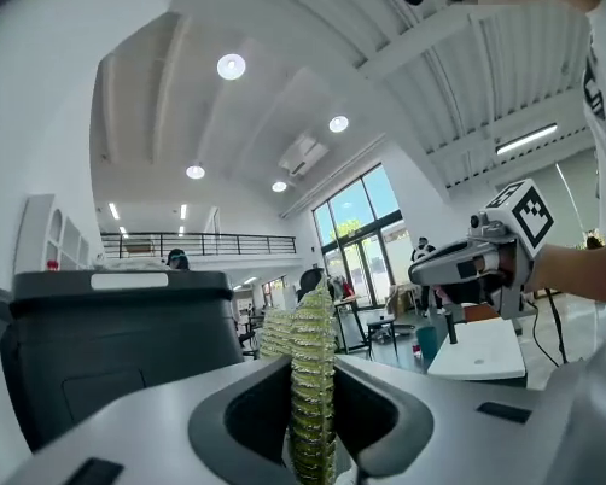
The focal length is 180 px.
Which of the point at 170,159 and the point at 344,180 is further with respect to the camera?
the point at 344,180

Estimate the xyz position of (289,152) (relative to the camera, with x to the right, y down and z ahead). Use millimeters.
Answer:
(-406, -2581, 5023)

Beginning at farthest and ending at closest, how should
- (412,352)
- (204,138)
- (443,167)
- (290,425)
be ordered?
(204,138), (443,167), (412,352), (290,425)

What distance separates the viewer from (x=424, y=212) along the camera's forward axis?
12.333 feet

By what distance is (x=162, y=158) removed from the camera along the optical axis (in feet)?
13.287

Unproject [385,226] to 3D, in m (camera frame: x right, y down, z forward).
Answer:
(2.326, -0.500, 4.874)

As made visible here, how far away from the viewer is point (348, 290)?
17.541 ft

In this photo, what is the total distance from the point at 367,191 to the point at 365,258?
2071mm

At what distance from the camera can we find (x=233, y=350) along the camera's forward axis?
0.365 metres

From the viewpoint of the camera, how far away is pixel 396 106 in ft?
4.718

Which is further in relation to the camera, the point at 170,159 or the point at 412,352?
the point at 170,159

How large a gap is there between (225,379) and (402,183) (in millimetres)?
5053

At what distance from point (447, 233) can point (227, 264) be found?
18.579 feet

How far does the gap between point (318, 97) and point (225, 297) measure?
4.720m

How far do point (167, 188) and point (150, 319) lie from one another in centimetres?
569.4

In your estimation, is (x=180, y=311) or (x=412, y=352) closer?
(x=180, y=311)

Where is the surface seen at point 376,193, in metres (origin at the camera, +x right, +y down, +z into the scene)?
(2.124, -1.478, 5.099)

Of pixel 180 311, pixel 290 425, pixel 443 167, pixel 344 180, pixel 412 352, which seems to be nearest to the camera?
pixel 290 425

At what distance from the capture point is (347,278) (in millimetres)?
5757

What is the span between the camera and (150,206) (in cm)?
424.4

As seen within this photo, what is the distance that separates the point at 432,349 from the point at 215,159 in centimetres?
604.8

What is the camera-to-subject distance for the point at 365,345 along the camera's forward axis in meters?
2.088

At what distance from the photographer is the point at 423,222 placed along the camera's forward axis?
12.403ft
